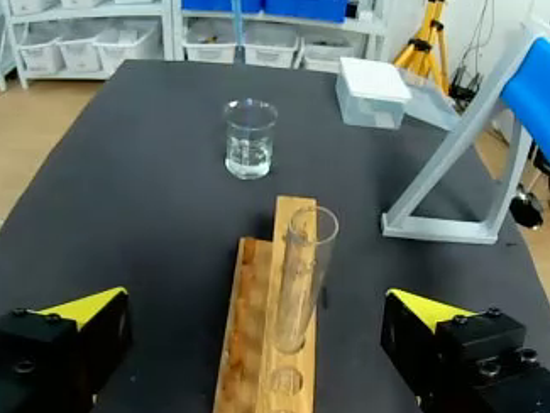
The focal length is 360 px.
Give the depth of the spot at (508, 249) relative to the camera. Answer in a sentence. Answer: The z-distance from the camera to the spot at (508, 249) is 404 mm.
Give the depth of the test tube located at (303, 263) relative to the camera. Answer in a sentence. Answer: The z-distance from the camera to the test tube located at (303, 263) is 155 mm.
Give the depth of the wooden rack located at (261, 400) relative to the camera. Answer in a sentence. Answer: The z-distance from the camera to the wooden rack located at (261, 400) is 199 mm.
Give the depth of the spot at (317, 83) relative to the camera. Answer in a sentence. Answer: The z-distance from the camera to the spot at (317, 83) is 656 mm.
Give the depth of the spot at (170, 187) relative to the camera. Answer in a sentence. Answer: The z-distance from the camera to the spot at (170, 187) is 435 mm.
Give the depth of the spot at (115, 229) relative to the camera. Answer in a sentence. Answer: The z-distance from the camera to the spot at (115, 229) is 380 mm.
